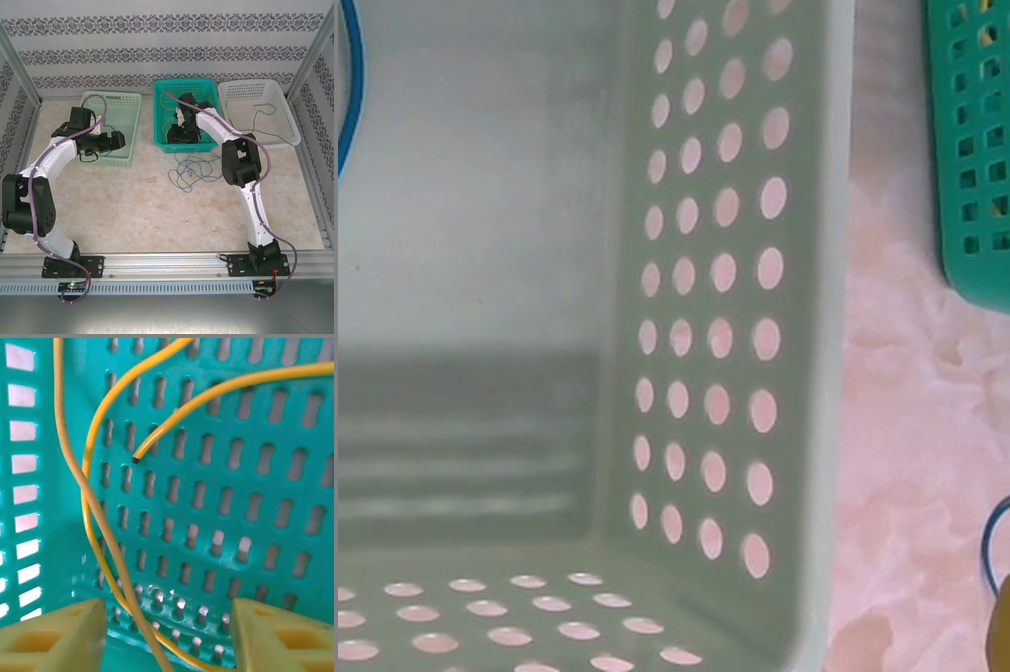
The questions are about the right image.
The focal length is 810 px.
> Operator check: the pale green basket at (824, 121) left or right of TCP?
Going by the photo, right.
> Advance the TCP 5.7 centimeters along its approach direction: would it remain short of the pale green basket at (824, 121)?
yes
